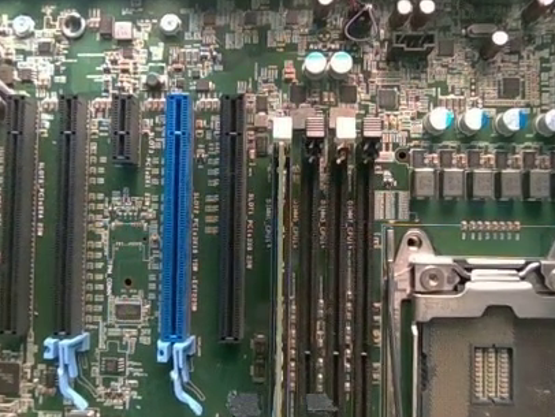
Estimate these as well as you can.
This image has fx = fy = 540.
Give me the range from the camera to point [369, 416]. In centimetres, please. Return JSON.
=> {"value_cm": 20.0}
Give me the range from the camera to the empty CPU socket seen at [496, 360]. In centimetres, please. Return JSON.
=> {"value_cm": 20.0}
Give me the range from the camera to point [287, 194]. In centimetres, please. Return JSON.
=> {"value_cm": 20.2}
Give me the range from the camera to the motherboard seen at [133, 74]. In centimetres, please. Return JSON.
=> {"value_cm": 20.7}
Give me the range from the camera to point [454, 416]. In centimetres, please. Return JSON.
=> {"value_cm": 19.8}
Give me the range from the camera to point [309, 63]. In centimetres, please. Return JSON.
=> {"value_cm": 19.8}
